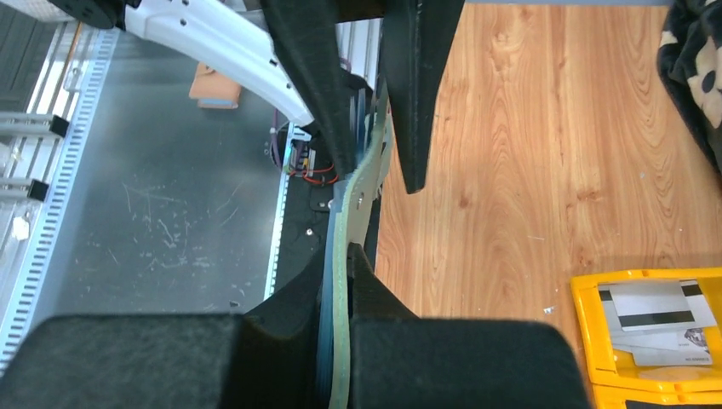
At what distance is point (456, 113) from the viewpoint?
550 mm

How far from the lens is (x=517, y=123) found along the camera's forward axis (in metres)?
0.535

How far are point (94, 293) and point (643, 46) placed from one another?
35.11 inches

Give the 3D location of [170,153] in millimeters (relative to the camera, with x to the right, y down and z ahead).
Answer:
(-294, -76, 572)

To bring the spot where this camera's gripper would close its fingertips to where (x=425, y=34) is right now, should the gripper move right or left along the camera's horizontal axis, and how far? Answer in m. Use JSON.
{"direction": "right", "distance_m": 0.027}

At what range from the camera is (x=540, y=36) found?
0.572 metres

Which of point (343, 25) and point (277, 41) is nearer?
point (277, 41)

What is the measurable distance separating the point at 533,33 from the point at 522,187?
0.851ft

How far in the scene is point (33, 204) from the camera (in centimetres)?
56.9

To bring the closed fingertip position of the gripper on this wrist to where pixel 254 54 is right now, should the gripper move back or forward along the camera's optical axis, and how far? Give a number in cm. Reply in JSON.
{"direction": "forward", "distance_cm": 21.0}

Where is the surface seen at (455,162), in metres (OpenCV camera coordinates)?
(0.142, -0.058, 0.528)

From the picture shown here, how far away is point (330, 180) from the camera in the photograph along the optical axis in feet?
1.729

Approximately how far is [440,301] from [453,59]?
0.369m

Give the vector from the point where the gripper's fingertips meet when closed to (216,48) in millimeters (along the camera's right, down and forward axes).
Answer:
(-127, -164, 193)

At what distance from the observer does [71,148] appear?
0.592 m

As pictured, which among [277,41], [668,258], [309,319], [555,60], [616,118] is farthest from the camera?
[555,60]

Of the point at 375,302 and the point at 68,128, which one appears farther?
the point at 68,128

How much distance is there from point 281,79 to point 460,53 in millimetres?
334

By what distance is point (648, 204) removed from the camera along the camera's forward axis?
0.487 m

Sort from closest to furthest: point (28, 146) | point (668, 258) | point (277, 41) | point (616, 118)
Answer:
point (277, 41) < point (668, 258) < point (616, 118) < point (28, 146)

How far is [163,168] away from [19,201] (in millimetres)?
235

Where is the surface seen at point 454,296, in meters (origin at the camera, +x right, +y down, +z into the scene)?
(0.126, 0.122, 0.478)

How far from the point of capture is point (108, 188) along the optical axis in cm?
56.6

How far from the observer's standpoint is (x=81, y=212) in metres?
0.559

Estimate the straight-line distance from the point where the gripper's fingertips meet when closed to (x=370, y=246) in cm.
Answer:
36.0

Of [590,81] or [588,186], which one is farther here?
[590,81]

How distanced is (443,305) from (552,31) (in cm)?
45.7
